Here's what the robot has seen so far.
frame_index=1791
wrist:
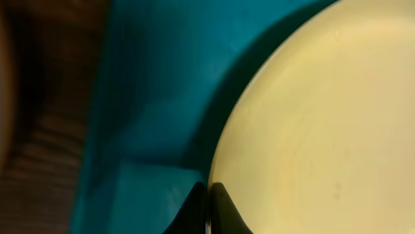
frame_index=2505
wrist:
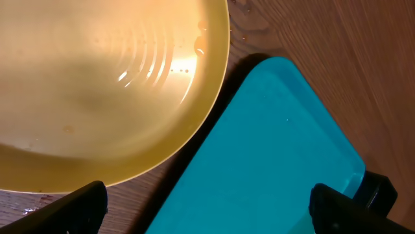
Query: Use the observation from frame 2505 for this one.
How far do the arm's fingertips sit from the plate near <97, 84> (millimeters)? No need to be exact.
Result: 109 mm away.
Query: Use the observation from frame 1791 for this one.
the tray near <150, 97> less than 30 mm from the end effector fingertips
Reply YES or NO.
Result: NO.
